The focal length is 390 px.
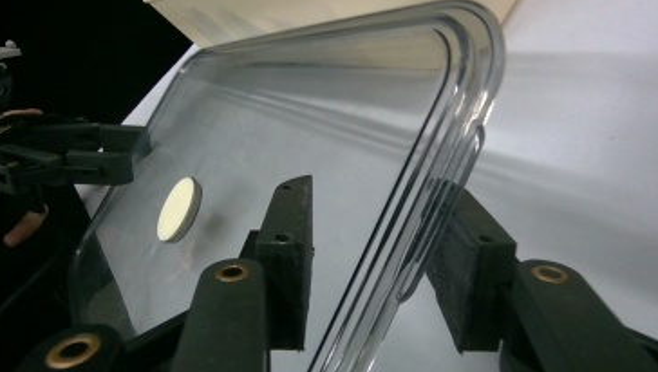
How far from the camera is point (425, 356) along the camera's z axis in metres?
0.11

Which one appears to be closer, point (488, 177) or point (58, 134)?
point (488, 177)

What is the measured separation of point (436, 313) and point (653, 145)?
0.08 metres

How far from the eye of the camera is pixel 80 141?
1.048ft

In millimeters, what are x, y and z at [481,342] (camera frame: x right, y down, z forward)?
(29, 30, 74)

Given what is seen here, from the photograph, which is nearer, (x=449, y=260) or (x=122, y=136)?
(x=449, y=260)

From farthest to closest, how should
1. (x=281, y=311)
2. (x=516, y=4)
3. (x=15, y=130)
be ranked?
(x=15, y=130), (x=516, y=4), (x=281, y=311)

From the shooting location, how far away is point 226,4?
232 mm

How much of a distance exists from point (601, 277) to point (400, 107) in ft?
0.33

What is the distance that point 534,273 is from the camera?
67 mm

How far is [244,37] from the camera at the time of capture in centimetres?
26.3

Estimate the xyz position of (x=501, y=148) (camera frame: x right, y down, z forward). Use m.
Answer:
(0.061, -0.013, 0.137)

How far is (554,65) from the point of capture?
0.14 meters

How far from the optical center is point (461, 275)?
0.08 m

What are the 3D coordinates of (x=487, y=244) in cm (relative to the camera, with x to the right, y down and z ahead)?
(2.8, 1.0, 6.9)

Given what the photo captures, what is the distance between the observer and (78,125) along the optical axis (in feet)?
1.05

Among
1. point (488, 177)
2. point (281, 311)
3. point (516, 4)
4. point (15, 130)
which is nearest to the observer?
point (281, 311)

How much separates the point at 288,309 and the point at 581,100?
0.397ft

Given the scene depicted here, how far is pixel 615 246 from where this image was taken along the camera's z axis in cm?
10.2

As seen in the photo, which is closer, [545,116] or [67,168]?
[545,116]

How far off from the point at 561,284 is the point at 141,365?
0.224ft

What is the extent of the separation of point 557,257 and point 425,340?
44mm

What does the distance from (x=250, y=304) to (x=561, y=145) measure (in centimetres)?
11.4
